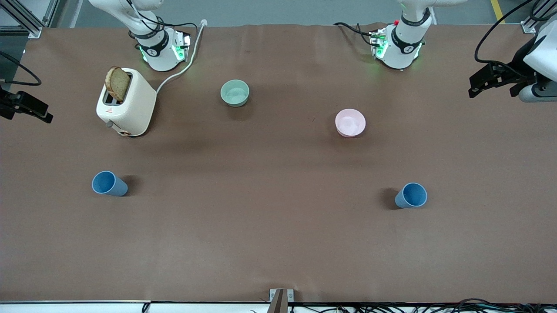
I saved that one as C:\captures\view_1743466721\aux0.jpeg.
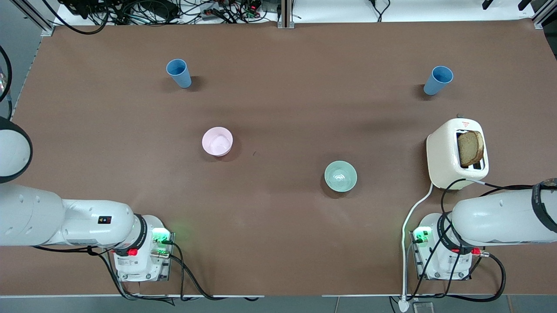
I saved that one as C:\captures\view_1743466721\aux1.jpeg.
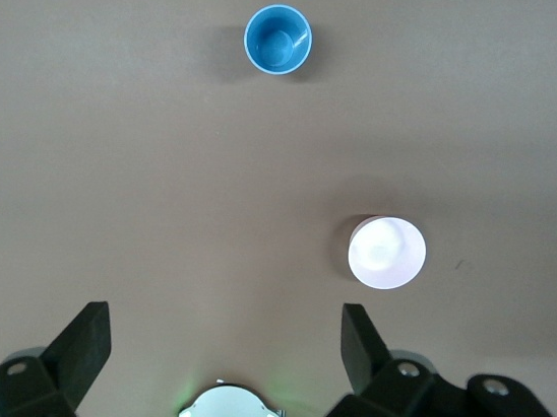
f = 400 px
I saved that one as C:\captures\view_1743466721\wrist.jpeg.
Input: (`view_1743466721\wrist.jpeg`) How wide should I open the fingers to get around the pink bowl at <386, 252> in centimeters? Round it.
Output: 12
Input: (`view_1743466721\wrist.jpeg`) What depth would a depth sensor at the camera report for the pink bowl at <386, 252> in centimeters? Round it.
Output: 64
